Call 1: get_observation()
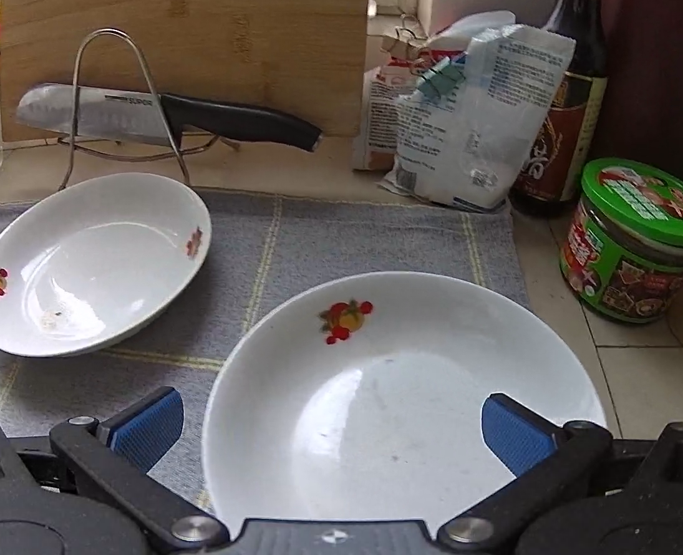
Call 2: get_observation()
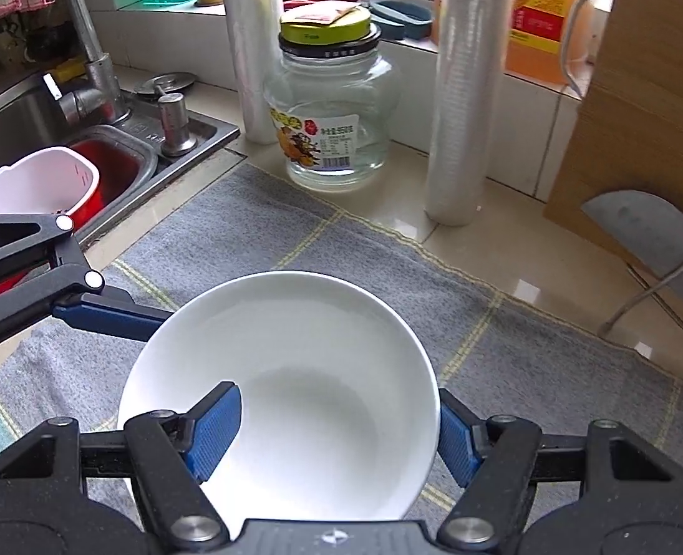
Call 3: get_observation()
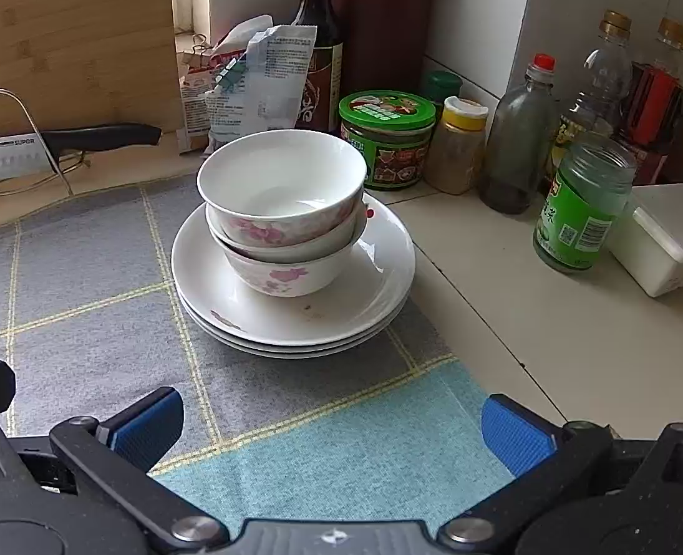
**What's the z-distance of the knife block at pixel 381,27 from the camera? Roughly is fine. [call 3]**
The knife block at pixel 381,27 sits about 48 centimeters away.

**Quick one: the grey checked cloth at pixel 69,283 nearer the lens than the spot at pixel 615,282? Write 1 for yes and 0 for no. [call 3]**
1

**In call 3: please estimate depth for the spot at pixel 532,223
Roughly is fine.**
48 centimeters or so.

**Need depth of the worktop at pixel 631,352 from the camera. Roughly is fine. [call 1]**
Somewhere near 26 centimeters.

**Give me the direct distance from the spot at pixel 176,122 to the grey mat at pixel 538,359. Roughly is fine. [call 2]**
That's roughly 41 centimeters.

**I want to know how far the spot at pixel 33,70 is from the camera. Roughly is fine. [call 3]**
37 centimeters or so.

